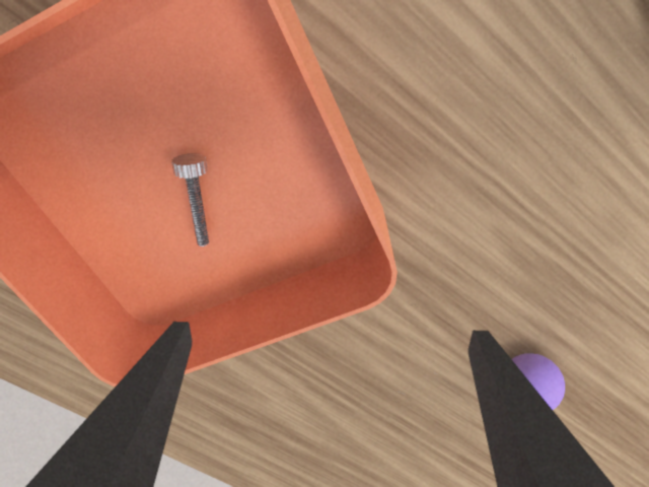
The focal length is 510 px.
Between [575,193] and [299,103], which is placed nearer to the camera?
[299,103]

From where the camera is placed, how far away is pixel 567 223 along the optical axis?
0.327 metres

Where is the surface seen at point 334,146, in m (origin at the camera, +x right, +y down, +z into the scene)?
(0.006, -0.056, 0.296)

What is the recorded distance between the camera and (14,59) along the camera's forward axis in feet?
0.887

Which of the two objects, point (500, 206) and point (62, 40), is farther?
point (500, 206)

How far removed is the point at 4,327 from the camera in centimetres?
37.0

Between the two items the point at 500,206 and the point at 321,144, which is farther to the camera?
the point at 500,206

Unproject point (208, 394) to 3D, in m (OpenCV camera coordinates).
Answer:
(-0.093, 0.120, 0.406)

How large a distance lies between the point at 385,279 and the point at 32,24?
204 mm

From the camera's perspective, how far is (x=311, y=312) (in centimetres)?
30.1

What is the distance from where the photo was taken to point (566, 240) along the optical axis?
33.3 centimetres

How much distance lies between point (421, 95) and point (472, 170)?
0.057m

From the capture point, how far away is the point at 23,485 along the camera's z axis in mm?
2010

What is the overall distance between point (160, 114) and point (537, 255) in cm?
25.3

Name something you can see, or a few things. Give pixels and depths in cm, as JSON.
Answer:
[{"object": "bolt", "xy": [191, 171], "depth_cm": 28.4}, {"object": "bin", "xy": [126, 203], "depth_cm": 31.5}, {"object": "ball", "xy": [543, 376], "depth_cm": 35.2}]

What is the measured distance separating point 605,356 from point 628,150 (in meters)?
0.168

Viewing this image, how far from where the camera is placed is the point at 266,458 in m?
0.448

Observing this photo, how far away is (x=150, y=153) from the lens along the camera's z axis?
0.978 feet
